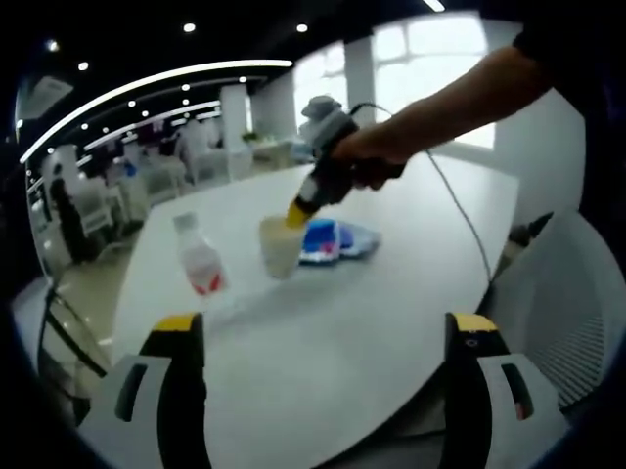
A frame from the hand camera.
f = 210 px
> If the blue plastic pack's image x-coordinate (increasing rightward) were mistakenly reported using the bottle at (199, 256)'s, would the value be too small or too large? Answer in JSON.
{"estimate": "too small"}
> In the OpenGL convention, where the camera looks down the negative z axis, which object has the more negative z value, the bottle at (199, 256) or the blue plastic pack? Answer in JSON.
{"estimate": "the blue plastic pack"}
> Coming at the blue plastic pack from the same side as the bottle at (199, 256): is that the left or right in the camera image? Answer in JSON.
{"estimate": "left"}
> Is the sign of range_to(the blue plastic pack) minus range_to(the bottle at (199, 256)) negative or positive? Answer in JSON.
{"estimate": "positive"}
